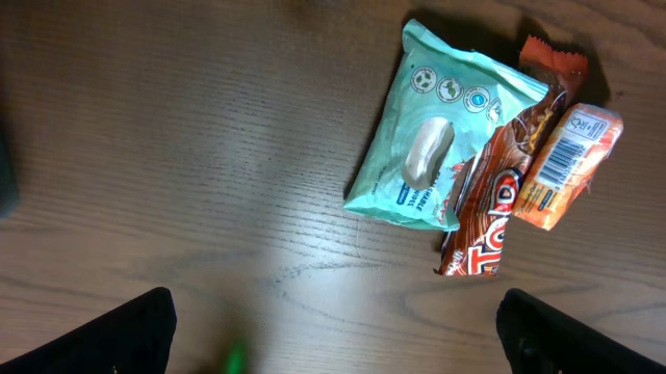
Question: Suppose someone exchanges the positions of the teal packet at column 459, row 94 and the orange packet at column 588, row 130; where would the teal packet at column 459, row 94 sit relative to the orange packet at column 588, row 130 in the photo, right or left?
Answer: right

Question: To find the teal packet at column 459, row 94 in the image after spotting the orange packet at column 588, row 130, should I look left or right?
Answer: left

